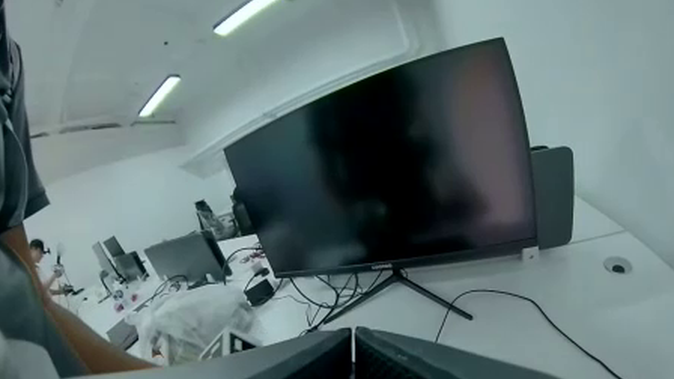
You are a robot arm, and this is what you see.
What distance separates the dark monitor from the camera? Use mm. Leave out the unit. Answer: 395
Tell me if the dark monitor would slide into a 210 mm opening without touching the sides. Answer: no
